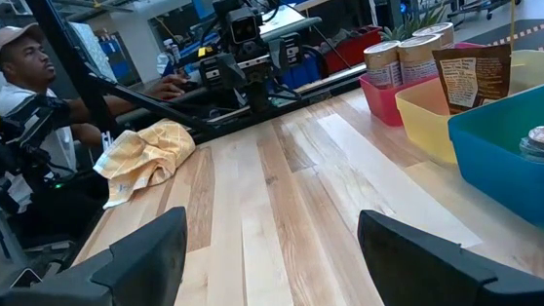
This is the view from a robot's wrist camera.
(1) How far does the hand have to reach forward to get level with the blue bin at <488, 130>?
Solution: 9.7 in
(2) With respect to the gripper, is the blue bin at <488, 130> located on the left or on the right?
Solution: Right
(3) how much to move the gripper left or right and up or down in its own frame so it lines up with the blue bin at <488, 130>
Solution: Right by 10.3 in and down by 1.0 in
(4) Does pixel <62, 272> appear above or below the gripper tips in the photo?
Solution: Below
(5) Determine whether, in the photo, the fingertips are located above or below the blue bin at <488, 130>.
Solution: Below
